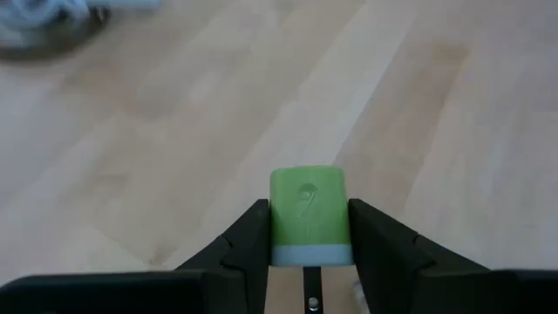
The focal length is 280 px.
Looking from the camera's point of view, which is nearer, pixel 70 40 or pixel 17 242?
pixel 17 242

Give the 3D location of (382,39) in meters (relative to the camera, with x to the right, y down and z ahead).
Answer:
(0.081, -0.097, 0.225)

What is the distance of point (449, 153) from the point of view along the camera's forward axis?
0.178m

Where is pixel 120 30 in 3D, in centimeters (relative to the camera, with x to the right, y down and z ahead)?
(-12.5, -10.2, 21.8)

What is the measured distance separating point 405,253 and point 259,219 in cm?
4.1

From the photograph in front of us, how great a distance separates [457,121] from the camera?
190 millimetres

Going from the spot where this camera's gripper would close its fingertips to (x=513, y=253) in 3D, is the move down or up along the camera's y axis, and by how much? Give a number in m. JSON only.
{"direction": "down", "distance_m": 0.031}

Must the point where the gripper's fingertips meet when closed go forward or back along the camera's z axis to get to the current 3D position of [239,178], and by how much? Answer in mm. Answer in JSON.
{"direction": "forward", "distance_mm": 55}

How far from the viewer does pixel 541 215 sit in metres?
0.161

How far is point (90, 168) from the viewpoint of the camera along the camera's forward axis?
0.164 metres

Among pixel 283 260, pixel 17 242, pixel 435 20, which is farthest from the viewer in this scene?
pixel 435 20

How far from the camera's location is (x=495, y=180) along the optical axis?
170 millimetres

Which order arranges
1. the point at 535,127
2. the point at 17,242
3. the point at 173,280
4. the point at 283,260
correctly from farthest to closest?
1. the point at 535,127
2. the point at 17,242
3. the point at 283,260
4. the point at 173,280

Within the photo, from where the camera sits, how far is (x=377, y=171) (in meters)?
0.170

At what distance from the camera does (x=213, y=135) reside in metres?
0.178

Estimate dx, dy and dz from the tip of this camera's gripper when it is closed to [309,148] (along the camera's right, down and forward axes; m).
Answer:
(0.007, -0.026, 0.066)

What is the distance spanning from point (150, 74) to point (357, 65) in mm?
150

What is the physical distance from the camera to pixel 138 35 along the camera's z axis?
216mm

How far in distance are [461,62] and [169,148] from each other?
8.79 inches

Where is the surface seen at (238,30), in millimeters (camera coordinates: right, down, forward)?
(-34, -103, 223)

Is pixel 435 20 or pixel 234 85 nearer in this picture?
pixel 234 85

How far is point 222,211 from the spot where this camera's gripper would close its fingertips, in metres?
0.063

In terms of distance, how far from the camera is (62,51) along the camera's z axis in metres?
0.201

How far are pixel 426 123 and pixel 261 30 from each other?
0.142 meters

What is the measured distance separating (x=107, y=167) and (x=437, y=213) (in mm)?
192

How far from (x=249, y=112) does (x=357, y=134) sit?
7.2 centimetres
